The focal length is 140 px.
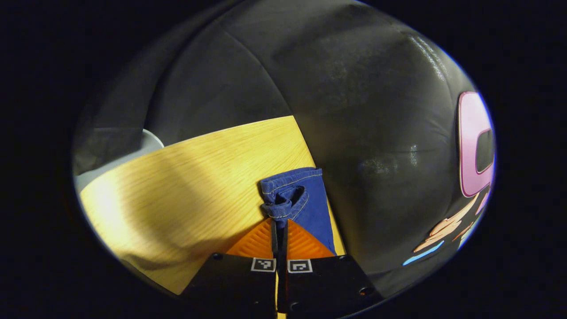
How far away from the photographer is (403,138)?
7.04 inches

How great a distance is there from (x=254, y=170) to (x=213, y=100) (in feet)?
0.958

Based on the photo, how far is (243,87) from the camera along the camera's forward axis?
0.262 m

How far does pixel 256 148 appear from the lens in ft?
0.518

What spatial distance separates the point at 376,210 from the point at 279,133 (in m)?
0.295

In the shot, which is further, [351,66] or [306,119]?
[306,119]

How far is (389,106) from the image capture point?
0.170m

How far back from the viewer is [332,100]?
21.6 cm

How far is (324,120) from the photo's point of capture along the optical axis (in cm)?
24.3

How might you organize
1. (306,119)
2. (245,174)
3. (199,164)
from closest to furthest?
(199,164), (245,174), (306,119)

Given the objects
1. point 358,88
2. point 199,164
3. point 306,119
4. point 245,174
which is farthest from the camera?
point 306,119

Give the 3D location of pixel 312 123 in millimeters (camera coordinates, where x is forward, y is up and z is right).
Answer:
(257, 84, 56)

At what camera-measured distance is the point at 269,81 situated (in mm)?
239

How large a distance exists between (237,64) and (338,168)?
33.8cm

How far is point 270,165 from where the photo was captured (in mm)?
171

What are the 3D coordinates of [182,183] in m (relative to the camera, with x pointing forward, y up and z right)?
(0.079, -0.017, -0.070)

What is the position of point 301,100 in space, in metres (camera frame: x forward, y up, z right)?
(0.240, 0.131, 0.034)

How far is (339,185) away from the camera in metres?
0.295

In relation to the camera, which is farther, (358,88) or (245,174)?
(358,88)

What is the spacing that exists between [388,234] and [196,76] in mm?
742

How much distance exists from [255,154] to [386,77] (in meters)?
0.252

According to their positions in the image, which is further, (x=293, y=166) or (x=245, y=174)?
(x=293, y=166)

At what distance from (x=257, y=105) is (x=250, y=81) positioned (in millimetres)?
66
